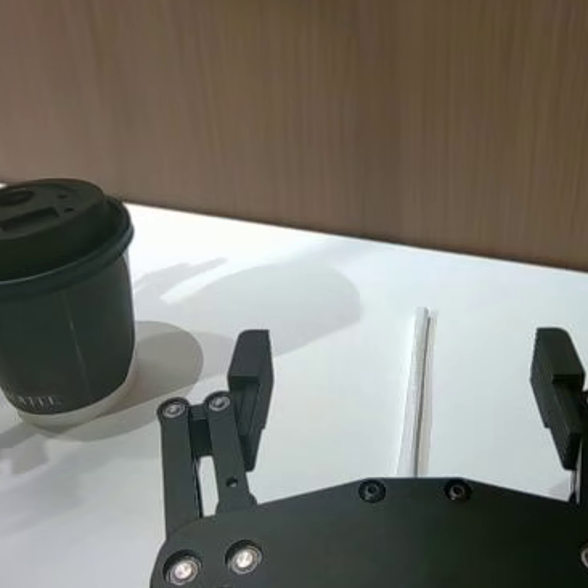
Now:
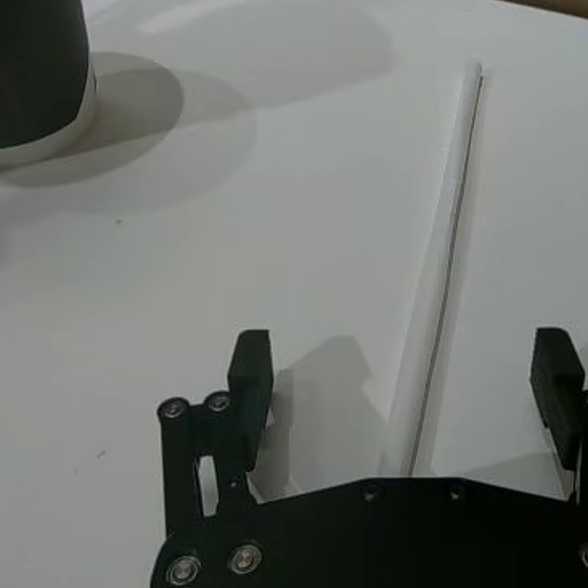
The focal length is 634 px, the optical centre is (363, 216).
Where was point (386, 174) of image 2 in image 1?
[362, 405]
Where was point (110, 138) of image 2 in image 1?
[148, 394]
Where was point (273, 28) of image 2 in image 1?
[267, 289]
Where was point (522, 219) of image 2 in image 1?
[467, 431]
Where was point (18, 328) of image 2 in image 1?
[91, 558]
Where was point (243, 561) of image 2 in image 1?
on the gripper
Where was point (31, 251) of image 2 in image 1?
[95, 493]
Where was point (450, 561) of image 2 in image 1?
on the gripper
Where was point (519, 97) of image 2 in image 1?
[459, 331]
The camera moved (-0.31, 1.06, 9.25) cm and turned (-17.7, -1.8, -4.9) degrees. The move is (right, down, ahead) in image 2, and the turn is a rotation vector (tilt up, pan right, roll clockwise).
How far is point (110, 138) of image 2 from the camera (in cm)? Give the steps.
Same point in image 1: (148, 394)
Lens distortion: small
With the camera's turn undone = (148, 394) rotated by (17.7, 1.8, 4.9) degrees = (171, 176)
Shift in x = 171 − 110 = 61 px
Pixels from centre = 171 − 363 = -192 px
Depth = (focal length × move right − pixels from centre × move ahead) ÷ shift = (634 × (-0.31) − (-192) × 9.25) ÷ 61 = (-196.54 − (-1776)) ÷ 61 = 1579.46 ÷ 61 = 25.9 cm
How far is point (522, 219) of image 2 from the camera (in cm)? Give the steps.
Same point in image 1: (467, 431)
Lens distortion: small
With the camera's turn undone = (467, 431) rotated by (17.7, 1.8, 4.9) degrees = (472, 237)
Shift in x = 472 − 522 = -50 px
Pixels from centre = 472 − 363 = 109 px
Depth = (focal length × move right − pixels from centre × move ahead) ÷ shift = (634 × (-0.31) − 109 × 9.25) ÷ (-50) = (-196.54 − 1008.25) ÷ (-50) = -1204.79 ÷ (-50) = 24.1 cm
